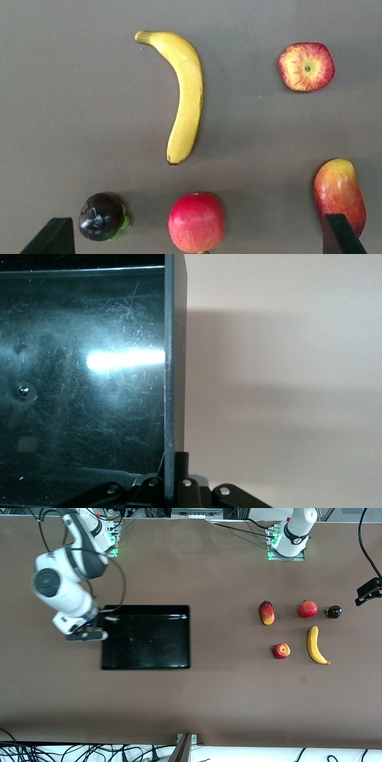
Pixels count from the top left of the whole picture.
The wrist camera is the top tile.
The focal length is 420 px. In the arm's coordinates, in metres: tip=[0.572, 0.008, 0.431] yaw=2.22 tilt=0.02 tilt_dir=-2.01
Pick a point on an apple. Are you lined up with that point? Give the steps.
Apple: pixel (307, 67)
Going straight down, the gripper lands at: (223, 87)
Error right in the image ~ 0.108 m
Error up in the image ~ 0.030 m
Image right, in the arm's axes = (cos(yaw), sin(yaw)) = (cos(2.22), sin(2.22)) = (-0.605, 0.797)
Image up, in the arm's axes = (-sin(yaw), cos(yaw)) = (-0.797, -0.605)
Move = error right * image right + error up * image up = 0.108 * (-0.605, 0.797) + 0.030 * (-0.797, -0.605) = (-0.089, 0.068) m
New position = tip + move = (0.572, 0.008) + (-0.089, 0.068) = (0.483, 0.076) m
Length of the move = sqrt((-0.089)**2 + 0.068**2) = 0.112 m
Lined up (within 0.02 m)? 0.112 >= 0.02, so no
